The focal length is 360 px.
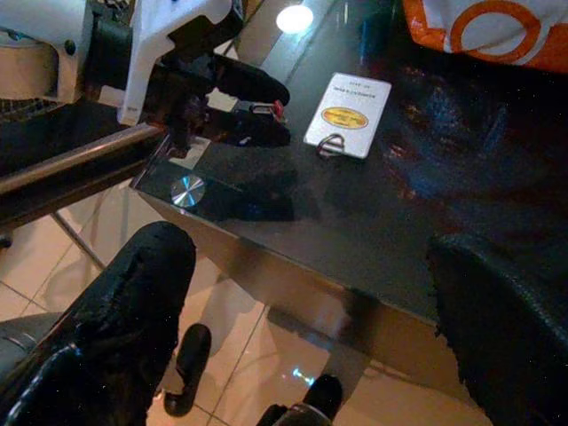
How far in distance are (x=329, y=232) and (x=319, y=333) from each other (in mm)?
583

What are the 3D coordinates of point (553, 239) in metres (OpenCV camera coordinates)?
(0.179, 0.018, 0.232)

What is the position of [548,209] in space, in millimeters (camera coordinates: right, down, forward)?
(182, -2, 240)

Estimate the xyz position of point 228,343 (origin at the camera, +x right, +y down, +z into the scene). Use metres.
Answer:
(-0.117, 0.298, 0.806)

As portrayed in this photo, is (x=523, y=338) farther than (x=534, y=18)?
No

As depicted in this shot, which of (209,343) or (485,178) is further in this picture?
(209,343)

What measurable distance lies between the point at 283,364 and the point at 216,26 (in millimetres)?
731

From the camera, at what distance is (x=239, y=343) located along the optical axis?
2.628ft

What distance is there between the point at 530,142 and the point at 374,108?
0.12 m

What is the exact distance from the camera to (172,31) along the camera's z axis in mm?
163

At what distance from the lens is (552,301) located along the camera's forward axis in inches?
2.52

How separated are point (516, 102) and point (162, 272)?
307 millimetres

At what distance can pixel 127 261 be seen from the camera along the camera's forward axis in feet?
0.24

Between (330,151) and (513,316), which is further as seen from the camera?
(330,151)

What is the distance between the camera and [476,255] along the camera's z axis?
80mm

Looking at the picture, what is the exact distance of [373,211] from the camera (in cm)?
25.6

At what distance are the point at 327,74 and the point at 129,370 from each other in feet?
0.99

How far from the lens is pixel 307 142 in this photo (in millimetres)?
280

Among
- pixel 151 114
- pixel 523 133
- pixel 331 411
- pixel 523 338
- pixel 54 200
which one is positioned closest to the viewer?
pixel 523 338

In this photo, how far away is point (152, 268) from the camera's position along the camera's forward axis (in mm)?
78

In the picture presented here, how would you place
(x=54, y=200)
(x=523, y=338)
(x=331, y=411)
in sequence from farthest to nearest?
(x=331, y=411)
(x=54, y=200)
(x=523, y=338)

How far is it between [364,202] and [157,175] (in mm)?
172

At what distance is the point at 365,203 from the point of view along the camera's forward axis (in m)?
0.26
